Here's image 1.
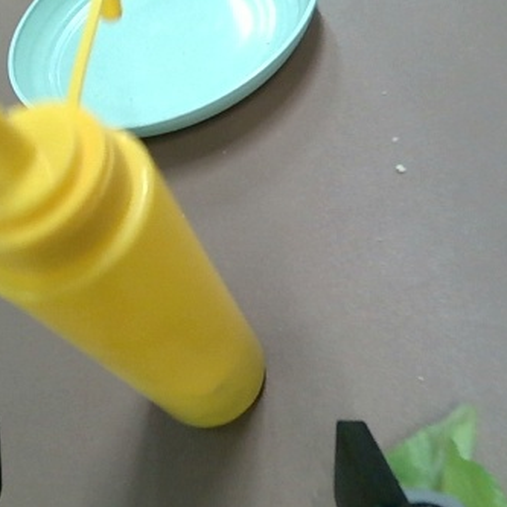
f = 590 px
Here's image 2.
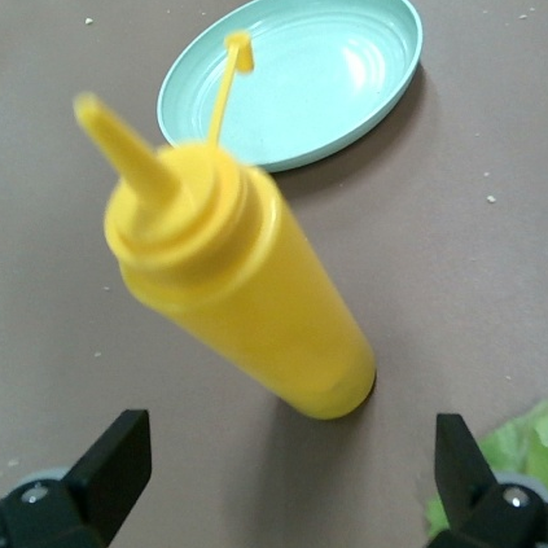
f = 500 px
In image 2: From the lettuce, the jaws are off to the left as seen in the photo.
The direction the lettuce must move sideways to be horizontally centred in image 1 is left.
